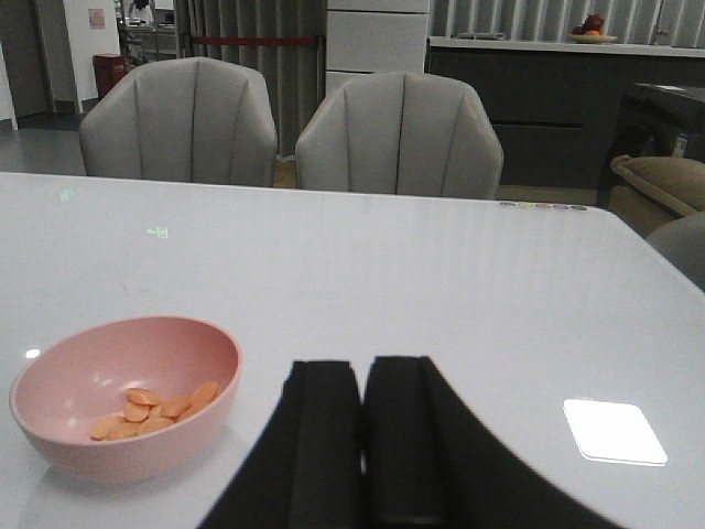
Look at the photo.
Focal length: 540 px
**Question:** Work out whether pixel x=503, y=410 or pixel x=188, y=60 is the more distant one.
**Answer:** Pixel x=188, y=60

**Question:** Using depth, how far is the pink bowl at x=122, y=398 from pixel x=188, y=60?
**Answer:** 115 cm

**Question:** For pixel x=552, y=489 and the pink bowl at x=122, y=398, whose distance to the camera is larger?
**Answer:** The pink bowl at x=122, y=398

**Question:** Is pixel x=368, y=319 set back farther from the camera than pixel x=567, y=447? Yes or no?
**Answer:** Yes

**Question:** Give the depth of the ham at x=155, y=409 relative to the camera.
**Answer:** 37 cm

